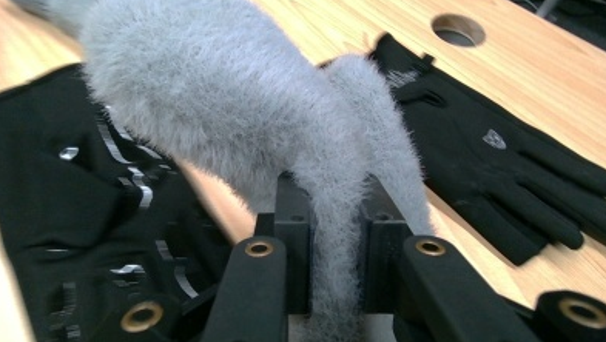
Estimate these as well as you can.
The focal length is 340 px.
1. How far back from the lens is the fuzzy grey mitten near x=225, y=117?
9.1 cm.
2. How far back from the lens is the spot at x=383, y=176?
10.3 cm.
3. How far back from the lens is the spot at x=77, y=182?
18.4 cm.
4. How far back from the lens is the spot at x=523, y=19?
32.8 cm.
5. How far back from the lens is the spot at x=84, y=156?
19.4 cm.
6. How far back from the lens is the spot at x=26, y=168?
19.0 cm.
